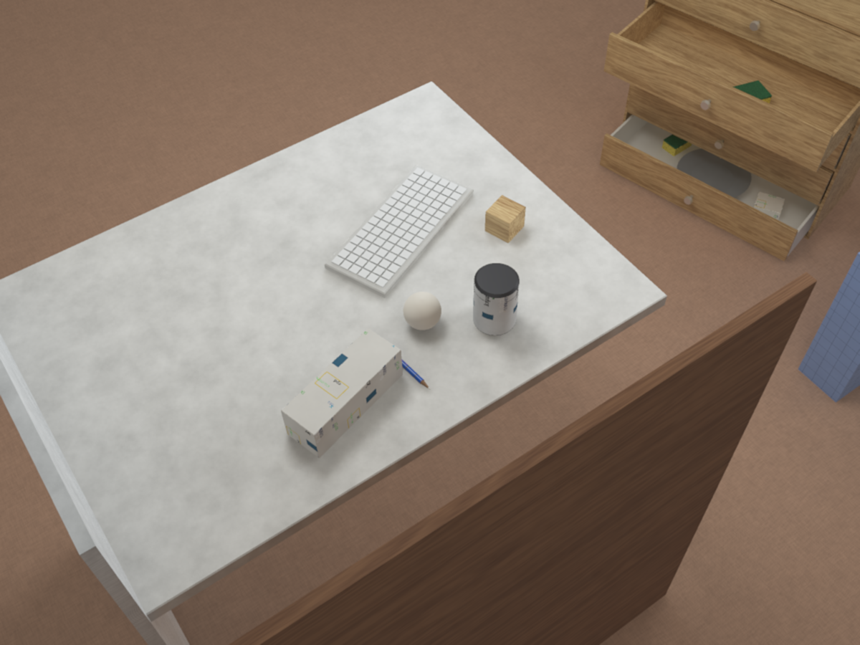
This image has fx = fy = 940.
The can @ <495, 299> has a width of 0.2ft.
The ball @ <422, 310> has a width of 0.2ft.
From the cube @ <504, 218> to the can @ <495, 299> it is 0.8ft.
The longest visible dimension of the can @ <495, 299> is 0.4ft.
